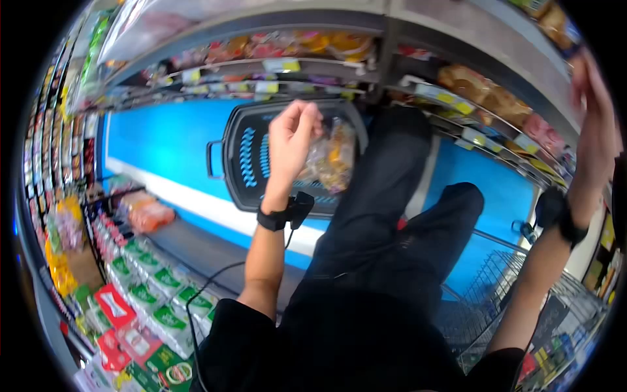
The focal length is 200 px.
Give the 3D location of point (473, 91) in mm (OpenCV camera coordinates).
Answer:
(299, -222, 270)

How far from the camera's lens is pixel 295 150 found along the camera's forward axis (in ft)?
0.859

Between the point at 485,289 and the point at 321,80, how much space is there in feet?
2.666

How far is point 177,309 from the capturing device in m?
0.613

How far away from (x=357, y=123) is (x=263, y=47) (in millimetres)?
336

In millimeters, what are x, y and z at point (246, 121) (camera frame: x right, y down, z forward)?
(-287, -305, 671)

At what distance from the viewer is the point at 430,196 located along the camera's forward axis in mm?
859

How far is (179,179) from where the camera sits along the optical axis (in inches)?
60.18

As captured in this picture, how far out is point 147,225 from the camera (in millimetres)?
978

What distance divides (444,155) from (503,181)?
35.4cm

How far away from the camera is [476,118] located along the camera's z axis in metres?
0.342

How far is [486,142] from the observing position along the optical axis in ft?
1.525

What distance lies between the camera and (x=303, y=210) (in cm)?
34.7

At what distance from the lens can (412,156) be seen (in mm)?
390

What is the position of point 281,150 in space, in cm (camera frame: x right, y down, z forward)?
(-5.8, -7.2, 26.3)
